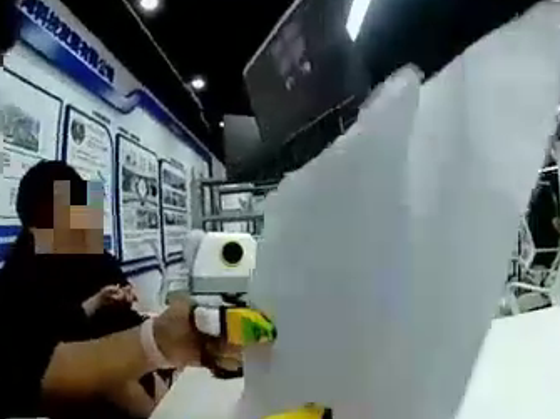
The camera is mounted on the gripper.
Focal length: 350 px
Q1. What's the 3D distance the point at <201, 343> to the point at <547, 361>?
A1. 0.52 m

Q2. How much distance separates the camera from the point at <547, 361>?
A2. 0.40 m

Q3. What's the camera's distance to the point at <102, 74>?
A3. 2.42 m

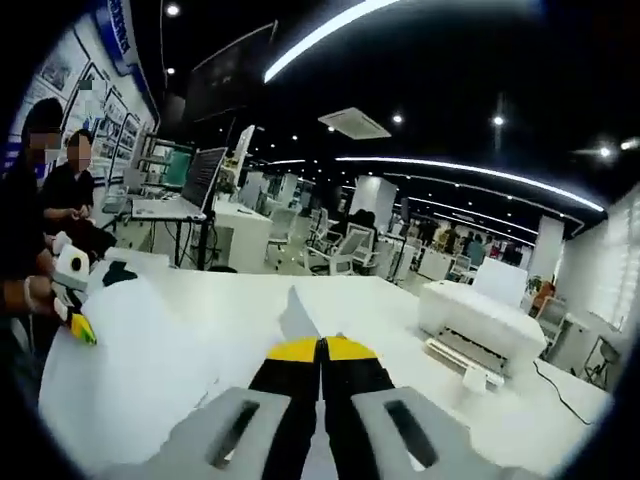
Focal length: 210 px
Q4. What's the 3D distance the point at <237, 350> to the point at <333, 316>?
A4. 0.29 m

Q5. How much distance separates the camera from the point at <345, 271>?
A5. 2.20 m

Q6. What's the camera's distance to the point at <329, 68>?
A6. 2.02 m

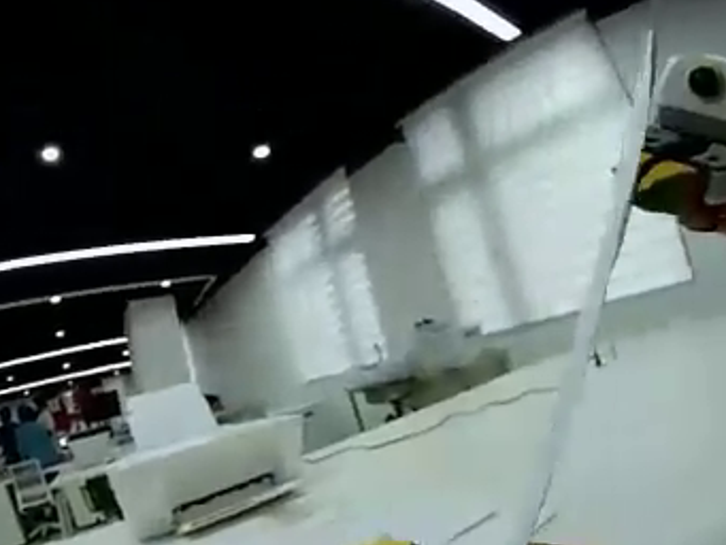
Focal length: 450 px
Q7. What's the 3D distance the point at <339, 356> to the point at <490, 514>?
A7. 3.82 m

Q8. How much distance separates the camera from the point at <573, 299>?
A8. 2.42 m

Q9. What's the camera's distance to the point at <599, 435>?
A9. 0.59 m

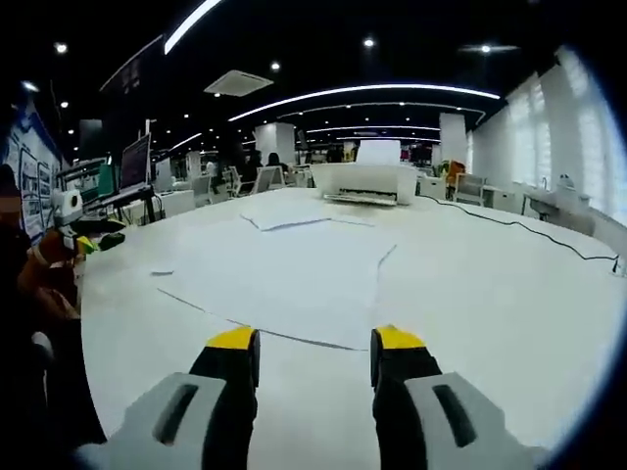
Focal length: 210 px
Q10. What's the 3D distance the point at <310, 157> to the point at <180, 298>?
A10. 3.86 m

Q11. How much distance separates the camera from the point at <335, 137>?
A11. 5.48 m

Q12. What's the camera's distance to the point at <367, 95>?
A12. 3.98 m

